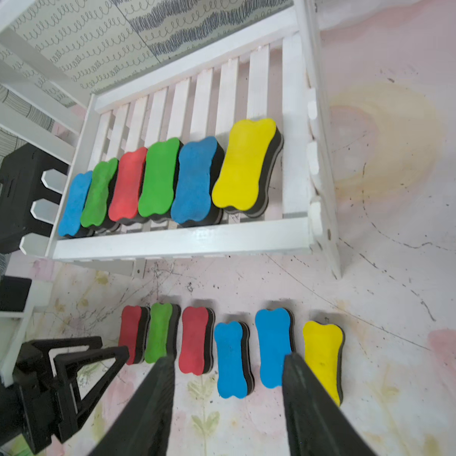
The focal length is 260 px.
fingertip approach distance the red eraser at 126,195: 16.2 cm.
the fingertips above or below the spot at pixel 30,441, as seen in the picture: Above.
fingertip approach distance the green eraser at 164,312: 19.2 cm.
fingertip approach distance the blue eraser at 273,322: 13.9 cm.
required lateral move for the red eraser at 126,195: Left.
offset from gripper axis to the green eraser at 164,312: 8.3 cm left, 16.4 cm down.
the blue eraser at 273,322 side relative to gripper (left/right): Right.
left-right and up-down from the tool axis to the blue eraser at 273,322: 5.0 cm right, 12.4 cm down.
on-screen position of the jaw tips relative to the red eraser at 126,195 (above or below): Below.
